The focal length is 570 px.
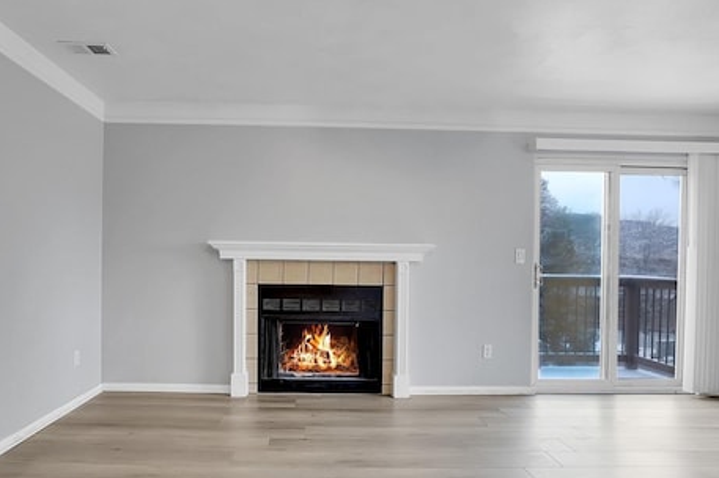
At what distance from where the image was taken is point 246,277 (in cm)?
463

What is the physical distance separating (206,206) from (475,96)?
7.53 feet

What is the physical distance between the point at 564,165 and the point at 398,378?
90.9 inches

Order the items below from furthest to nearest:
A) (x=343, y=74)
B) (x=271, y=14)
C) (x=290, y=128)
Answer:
(x=290, y=128) → (x=343, y=74) → (x=271, y=14)

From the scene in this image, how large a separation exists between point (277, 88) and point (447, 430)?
8.77 ft

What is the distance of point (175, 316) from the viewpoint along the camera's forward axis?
461cm

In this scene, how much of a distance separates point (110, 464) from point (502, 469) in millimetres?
2064

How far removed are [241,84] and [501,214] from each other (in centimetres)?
237

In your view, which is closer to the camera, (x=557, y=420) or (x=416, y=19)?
(x=416, y=19)

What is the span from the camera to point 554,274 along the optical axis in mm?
5075

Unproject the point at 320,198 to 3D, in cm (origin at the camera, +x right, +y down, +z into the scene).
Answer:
(-33, -33, 479)

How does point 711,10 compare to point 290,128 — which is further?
point 290,128

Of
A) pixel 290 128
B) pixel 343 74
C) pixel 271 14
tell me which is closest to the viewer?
pixel 271 14

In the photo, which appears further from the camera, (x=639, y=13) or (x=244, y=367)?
(x=244, y=367)

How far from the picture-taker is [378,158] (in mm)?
4840

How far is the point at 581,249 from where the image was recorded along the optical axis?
5109mm

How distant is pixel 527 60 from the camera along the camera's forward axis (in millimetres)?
3681

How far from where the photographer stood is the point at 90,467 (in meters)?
2.81

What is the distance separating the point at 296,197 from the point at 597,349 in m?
2.92

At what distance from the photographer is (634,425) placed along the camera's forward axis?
397cm

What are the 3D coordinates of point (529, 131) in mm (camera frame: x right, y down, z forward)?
(1412, -893, 4959)

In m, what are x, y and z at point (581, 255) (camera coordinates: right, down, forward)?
(1.92, 0.15, 5.11)

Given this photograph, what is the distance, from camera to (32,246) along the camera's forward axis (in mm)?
3379
